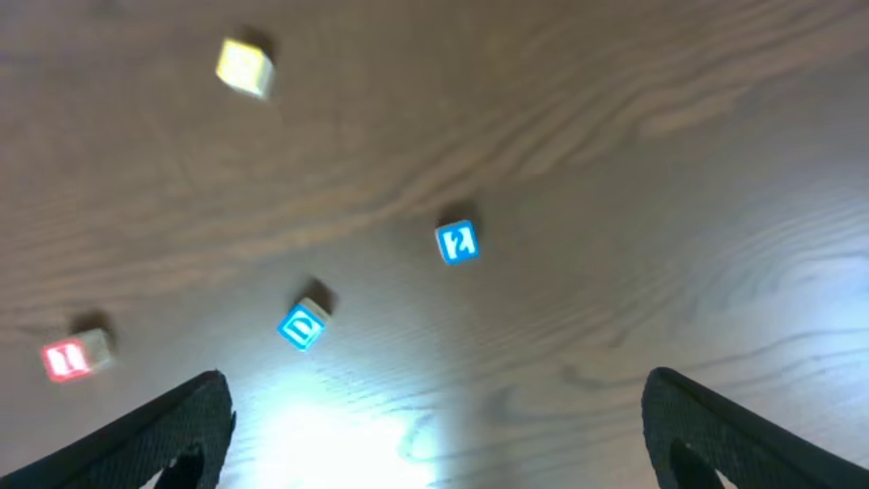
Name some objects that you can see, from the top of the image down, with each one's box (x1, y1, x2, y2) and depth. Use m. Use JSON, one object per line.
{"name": "yellow cube", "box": [216, 39, 273, 98], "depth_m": 0.349}
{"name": "blue letter cube", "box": [436, 220, 479, 265], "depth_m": 0.370}
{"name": "blue letter cube", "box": [277, 299, 329, 352], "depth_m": 0.368}

